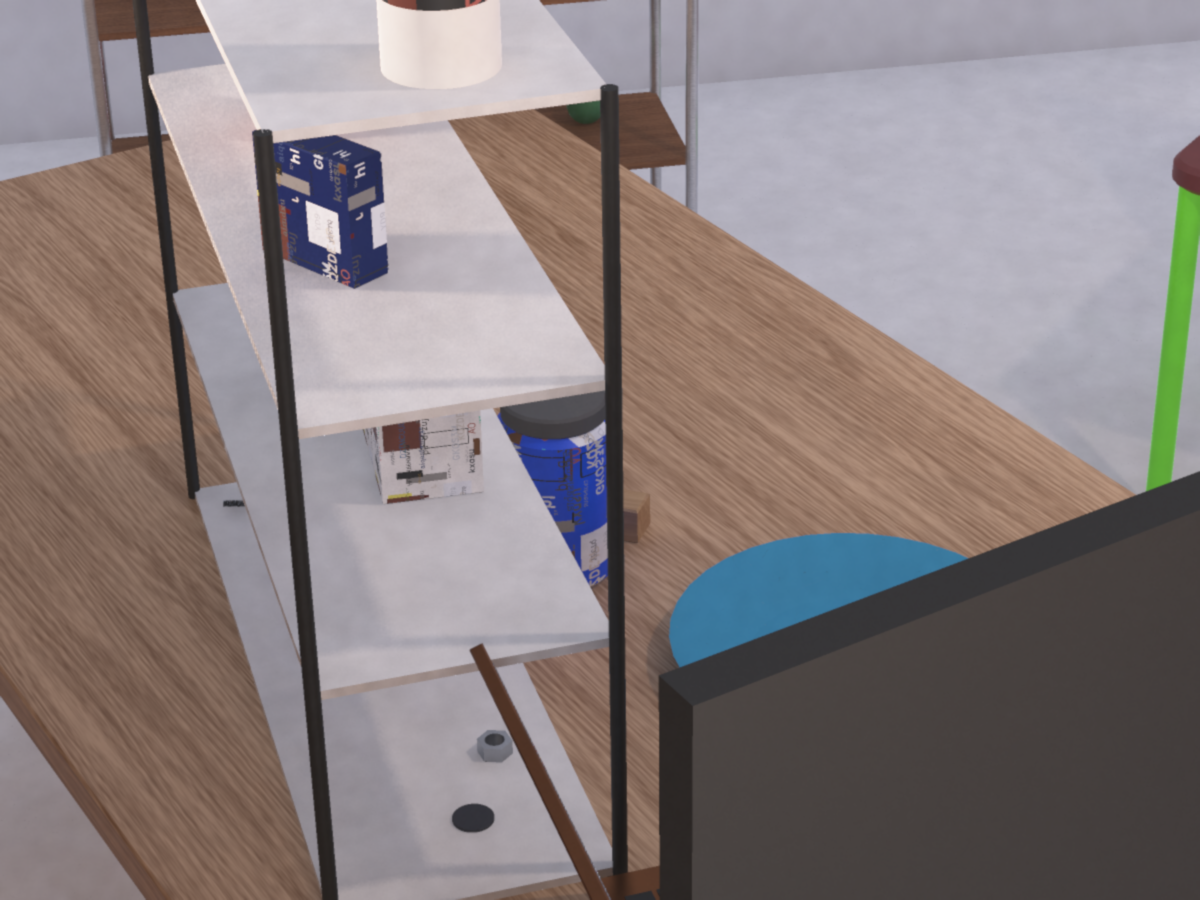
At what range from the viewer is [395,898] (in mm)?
1460

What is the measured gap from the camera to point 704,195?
12.424 feet

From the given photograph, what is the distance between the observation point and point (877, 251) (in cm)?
361.6

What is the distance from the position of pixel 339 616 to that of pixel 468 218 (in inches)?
9.73

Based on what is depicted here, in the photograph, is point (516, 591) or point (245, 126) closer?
point (516, 591)

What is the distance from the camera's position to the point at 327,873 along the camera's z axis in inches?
55.75

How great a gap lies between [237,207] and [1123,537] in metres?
0.753

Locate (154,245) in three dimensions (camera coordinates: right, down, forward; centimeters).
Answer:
(-38.7, -17.8, 222.0)

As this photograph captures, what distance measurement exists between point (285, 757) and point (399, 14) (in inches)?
21.26

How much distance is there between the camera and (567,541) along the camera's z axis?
5.611ft

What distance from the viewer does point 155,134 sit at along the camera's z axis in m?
1.708

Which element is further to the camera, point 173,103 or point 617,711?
point 173,103

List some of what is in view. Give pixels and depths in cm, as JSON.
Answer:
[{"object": "box", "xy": [332, 208], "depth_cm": 139.6}]

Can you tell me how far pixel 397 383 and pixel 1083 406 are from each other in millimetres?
2035

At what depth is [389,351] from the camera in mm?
1349

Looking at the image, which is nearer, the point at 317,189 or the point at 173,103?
the point at 317,189

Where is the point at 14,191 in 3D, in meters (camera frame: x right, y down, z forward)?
(-0.533, -0.235, 2.322)

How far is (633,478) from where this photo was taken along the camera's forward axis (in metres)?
1.869
